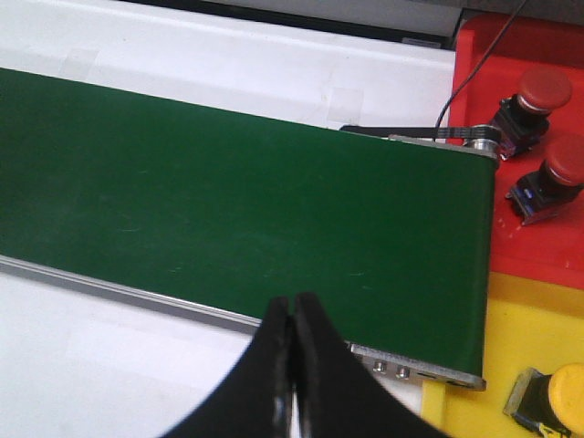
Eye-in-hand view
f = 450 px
Operator: The yellow button at x=552, y=401 is how far from the camera?
Robot: ~24.7 centimetres
Operator: Does the red tray at x=509, y=80 lie farther from the camera than the yellow tray at x=538, y=319? Yes or no?
Robot: yes
Operator: The spot at pixel x=24, y=66 is how far from the camera?
Robot: ~47.1 centimetres
Operator: closest to cam between the spot at pixel x=158, y=329 and the spot at pixel x=245, y=267?
Robot: the spot at pixel x=245, y=267
Operator: does the camera sit more than 60 centimetres from the spot at pixel x=363, y=283
Yes or no?
Robot: no
